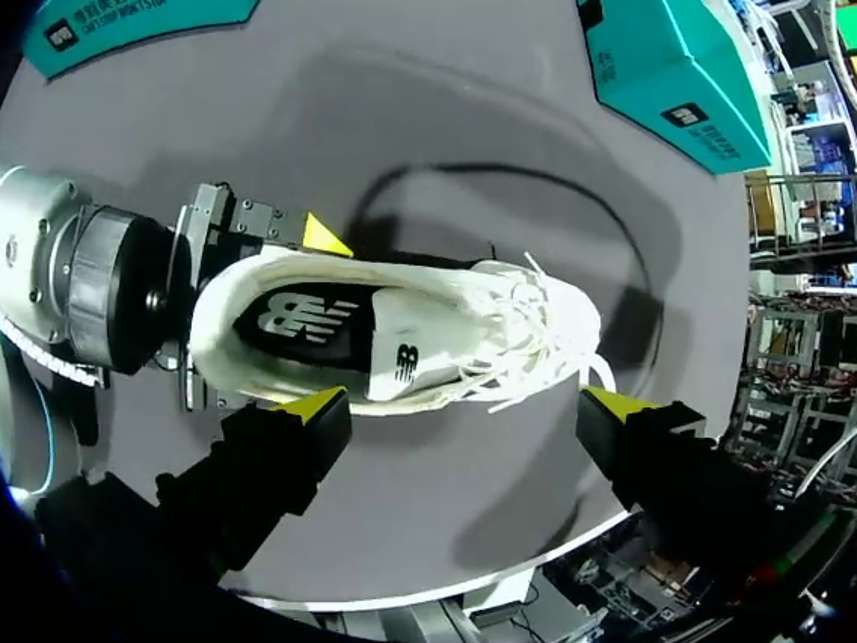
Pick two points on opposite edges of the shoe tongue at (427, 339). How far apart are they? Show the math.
True span: about 4.4 cm
Edges: (424, 388), (430, 298)
Span in pixels = sqrt((430 - 424)^2 + (388 - 298)^2) = 90 px
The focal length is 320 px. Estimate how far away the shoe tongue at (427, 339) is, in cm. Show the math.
Depth = focal length * true span / span in pixels = 320 * 4.4 / 90 = 15.6 cm
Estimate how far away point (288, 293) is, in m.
0.166
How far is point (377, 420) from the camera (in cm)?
23.4
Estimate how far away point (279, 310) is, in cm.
16.5
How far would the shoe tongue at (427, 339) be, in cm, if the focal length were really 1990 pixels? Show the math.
Depth = focal length * true span / span in pixels = 1990 * 4.4 / 90 = 97.3 cm
